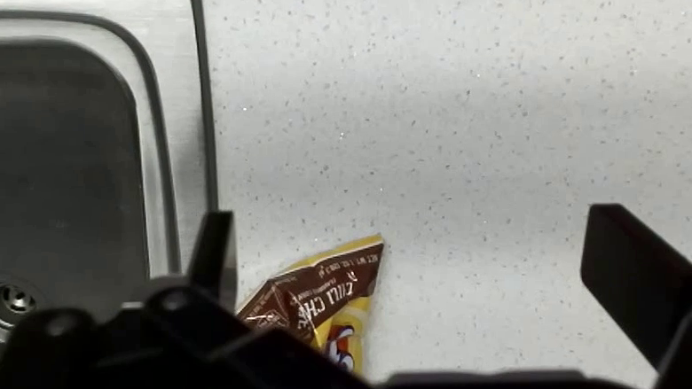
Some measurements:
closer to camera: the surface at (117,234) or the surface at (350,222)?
the surface at (350,222)
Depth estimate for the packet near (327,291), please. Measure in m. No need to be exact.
0.42m
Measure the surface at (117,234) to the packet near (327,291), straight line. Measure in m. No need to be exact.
0.24m
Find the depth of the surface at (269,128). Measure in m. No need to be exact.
0.42m
